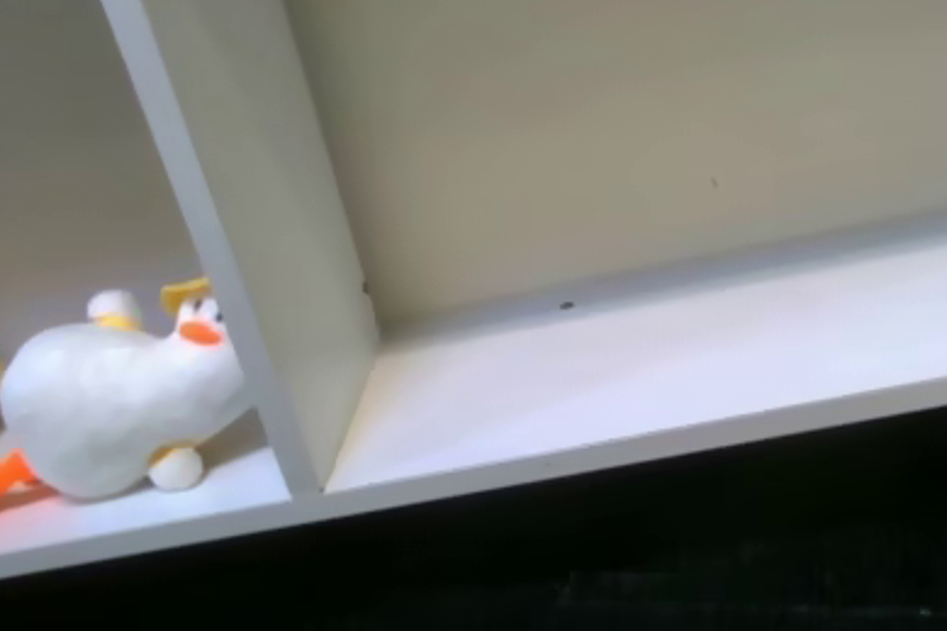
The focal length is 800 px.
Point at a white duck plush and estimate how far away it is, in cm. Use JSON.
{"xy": [122, 395], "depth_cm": 33.3}
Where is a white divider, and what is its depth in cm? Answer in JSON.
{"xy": [203, 32], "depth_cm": 28.7}
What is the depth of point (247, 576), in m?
0.439
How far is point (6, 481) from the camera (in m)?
0.371
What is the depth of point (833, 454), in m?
0.419
